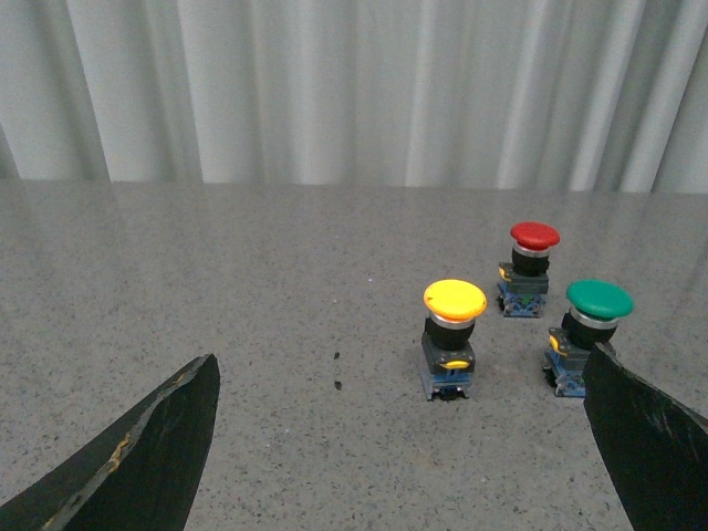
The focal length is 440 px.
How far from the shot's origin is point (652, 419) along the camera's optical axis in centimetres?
7.9

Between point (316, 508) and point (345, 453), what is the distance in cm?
3.8

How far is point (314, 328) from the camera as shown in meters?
0.366

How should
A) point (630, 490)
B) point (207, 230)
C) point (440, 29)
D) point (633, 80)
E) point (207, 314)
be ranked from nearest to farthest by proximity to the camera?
1. point (630, 490)
2. point (207, 314)
3. point (207, 230)
4. point (440, 29)
5. point (633, 80)

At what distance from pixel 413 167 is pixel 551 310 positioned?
34.9 cm

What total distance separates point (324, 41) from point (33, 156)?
477 millimetres

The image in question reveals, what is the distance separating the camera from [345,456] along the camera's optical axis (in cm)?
25.9

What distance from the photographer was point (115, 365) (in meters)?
0.326

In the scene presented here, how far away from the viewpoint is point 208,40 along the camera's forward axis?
59.3cm

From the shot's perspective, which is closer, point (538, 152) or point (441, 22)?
point (441, 22)

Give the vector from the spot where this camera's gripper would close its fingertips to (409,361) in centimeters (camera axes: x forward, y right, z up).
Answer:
(23.0, 3.3, -4.5)

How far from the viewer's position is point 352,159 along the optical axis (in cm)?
68.6

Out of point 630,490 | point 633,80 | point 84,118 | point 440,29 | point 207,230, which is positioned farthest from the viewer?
point 84,118

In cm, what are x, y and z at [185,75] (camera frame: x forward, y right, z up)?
(61.8, -23.7, 27.7)

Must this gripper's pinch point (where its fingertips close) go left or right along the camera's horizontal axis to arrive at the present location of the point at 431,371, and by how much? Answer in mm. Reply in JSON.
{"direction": "right", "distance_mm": 42}

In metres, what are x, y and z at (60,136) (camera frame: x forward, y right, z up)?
(0.672, -0.451, 0.209)

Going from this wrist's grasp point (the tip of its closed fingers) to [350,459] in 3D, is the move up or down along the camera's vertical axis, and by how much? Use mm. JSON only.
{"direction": "down", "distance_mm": 88}

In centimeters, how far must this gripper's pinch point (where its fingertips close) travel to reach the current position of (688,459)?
5.6

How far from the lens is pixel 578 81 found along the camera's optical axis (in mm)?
626

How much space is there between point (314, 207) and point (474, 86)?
28.8 centimetres

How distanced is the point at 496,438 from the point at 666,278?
302 millimetres

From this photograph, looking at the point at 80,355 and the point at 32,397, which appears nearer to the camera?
the point at 32,397

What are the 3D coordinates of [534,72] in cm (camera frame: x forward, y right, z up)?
(59.9, 24.8, 27.3)

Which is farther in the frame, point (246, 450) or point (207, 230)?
point (207, 230)

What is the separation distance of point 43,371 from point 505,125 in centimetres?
62.4

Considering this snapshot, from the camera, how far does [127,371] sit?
0.321m

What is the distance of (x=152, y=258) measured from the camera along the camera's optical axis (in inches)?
18.71
